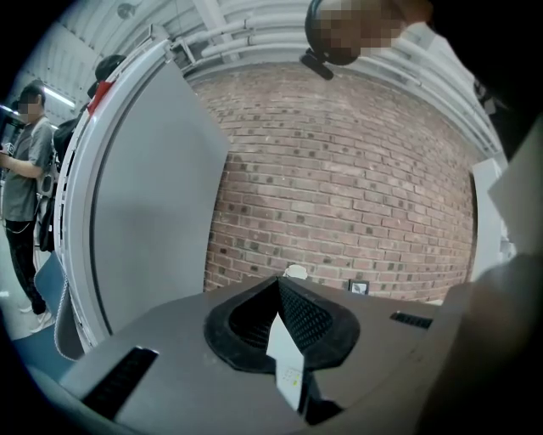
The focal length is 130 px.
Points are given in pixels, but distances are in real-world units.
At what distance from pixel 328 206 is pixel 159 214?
0.66 metres

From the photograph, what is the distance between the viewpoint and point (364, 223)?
54.9 cm

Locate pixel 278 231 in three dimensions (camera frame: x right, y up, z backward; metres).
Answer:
(0.021, -0.073, -0.604)

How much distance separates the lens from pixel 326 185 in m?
0.59

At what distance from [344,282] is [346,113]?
3.150 ft

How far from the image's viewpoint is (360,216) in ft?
1.82

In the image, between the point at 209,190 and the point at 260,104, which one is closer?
the point at 209,190

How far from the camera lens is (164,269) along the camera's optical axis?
1.079 ft

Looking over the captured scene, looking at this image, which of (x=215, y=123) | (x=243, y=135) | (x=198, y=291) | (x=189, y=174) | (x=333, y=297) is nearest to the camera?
(x=333, y=297)

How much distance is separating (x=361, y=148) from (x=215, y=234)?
917 mm

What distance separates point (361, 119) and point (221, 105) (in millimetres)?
949

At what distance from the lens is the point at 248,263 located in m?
0.61

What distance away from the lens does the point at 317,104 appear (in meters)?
0.62

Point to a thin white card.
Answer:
(284, 358)

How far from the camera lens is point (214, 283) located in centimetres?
63.1

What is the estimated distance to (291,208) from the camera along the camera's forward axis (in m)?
0.60

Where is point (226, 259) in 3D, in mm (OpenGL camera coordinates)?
(-254, -228, -631)

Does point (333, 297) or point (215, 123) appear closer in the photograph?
point (333, 297)
